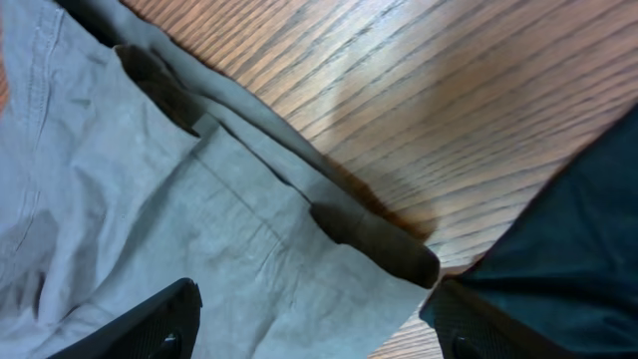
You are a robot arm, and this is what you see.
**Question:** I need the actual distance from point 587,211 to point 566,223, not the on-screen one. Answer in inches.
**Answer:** About 0.4in.

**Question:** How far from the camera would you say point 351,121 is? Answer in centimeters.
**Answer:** About 17.8cm.

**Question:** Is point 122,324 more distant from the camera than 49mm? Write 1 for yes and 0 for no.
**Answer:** 1

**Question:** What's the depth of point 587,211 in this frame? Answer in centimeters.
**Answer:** About 15.8cm.

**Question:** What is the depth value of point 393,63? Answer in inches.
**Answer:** About 6.3in.

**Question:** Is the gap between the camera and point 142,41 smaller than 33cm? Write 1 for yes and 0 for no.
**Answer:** 1

